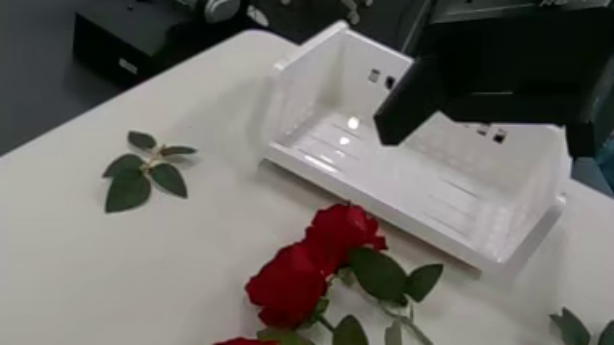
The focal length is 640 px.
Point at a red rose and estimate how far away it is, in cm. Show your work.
Position in the image: (292, 284)
Endpoints: (261, 317), (315, 263)
Span in pixels = √((315 − 261)² + (317 − 263)²) = 76 px
Actual span ≈ 7.2 cm
Depth = focal length × actual span ÷ span in pixels = 640 × 7.2 ÷ 76 = 60.6 cm
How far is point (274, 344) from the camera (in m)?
0.49
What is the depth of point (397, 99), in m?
0.35
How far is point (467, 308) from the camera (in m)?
0.71
